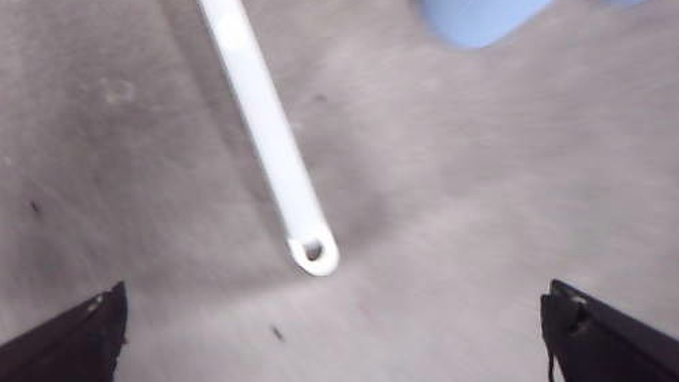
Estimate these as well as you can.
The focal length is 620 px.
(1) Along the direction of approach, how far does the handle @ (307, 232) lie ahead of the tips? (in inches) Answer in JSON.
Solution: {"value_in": 6}
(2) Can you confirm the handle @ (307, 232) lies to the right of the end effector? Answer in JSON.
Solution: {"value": false}
